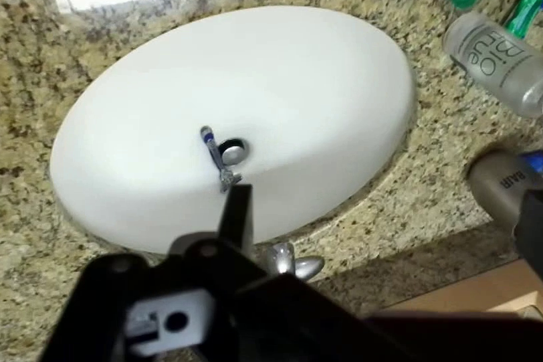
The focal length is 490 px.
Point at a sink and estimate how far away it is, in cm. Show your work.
Pixel: (273, 78)
Endpoints: (50, 157), (416, 100)
Apparent span = sqrt((416 - 50)^2 + (157 - 100)^2) = 370 px
Physical span ≈ 40.8 cm
Distance = focal length * physical span / apparent span = 490 * 40.8 / 370 = 54.0 cm
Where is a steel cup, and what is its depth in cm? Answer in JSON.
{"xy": [506, 187], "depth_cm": 65.7}
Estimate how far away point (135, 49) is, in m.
0.436
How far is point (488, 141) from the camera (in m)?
0.693
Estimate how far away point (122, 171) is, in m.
0.523
